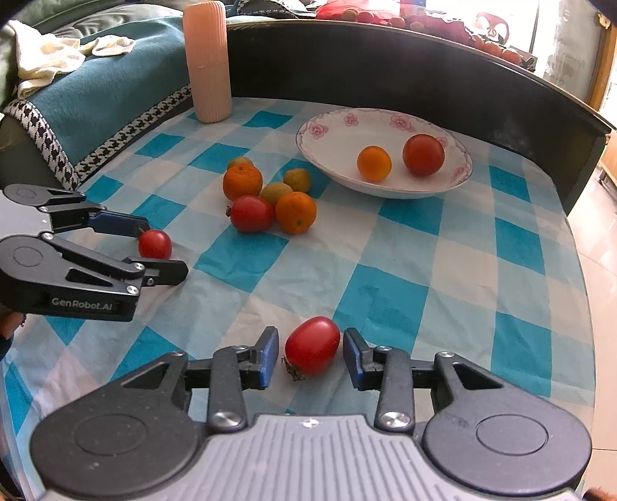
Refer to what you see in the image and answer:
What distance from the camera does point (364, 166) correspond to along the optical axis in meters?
0.250

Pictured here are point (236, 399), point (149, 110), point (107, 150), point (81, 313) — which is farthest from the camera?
point (149, 110)

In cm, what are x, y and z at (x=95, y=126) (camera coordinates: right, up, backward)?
(-28.0, 18.4, -26.3)

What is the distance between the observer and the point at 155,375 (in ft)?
0.250

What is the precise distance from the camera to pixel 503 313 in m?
0.177

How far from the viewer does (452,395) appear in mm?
63

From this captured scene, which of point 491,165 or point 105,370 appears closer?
point 105,370

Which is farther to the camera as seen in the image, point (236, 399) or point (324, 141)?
point (324, 141)

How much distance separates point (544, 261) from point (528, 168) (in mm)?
184

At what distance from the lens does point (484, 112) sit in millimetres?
296

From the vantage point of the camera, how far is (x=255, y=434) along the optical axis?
0.052 meters

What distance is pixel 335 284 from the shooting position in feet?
0.651

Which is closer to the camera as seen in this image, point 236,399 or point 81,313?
point 236,399

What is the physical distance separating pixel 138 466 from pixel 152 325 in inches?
6.29

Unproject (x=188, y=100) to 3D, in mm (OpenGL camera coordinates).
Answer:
(-211, 291, -404)

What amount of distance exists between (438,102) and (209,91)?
319mm

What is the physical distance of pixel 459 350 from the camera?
0.163m

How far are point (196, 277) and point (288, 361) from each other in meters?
0.103

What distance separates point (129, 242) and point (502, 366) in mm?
314

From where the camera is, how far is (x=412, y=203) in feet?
0.831

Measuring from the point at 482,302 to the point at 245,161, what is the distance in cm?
24.1

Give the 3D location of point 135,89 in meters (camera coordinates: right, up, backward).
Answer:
(-0.248, 0.254, -0.293)

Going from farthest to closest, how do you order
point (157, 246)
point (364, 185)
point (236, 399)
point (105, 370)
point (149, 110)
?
point (149, 110)
point (364, 185)
point (157, 246)
point (105, 370)
point (236, 399)
